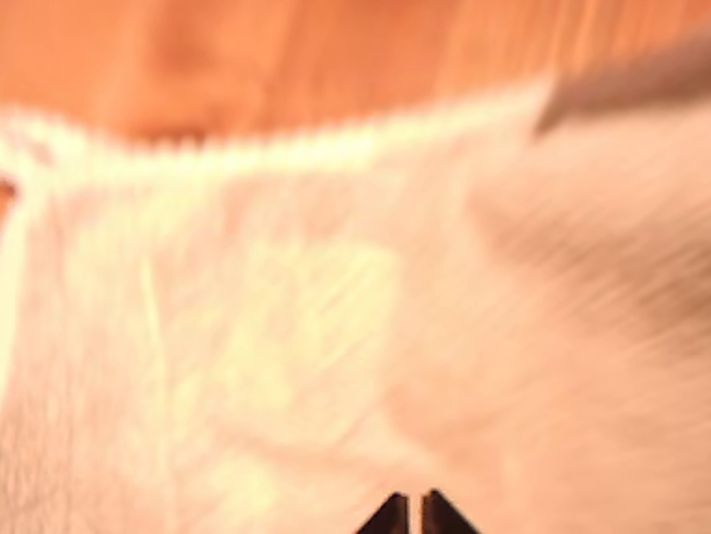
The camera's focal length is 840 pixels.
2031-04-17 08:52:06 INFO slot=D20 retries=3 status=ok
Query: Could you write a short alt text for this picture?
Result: A blurry close-up of a pale cloth spread over an orange-brown wooden surface, with dark gripper tips at the bottom edge.
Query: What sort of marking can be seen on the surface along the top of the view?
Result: Streaky wood grain
Query: Find how much deeper pixel (53, 258) is than pixel (644, 495) in this image. No need to be exact. Answer in a sentence.
Result: The offset in depth of pixel (53, 258) relative to pixel (644, 495) is 4 centimeters.
Query: How far off is pixel (68, 215) from whoever took this picture? No need to be exact. Answer in a sentence.
Result: The camera is separated from pixel (68, 215) by 24 centimeters.
Query: Depth estimate for pixel (181, 195), please. No need to be exact. Answer in a sentence.
Result: Along the camera's viewing axis, pixel (181, 195) is 24 centimeters out.
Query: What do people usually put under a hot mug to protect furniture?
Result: A coaster
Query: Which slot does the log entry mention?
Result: D20
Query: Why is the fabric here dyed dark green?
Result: It isn't green; it's pale cream.
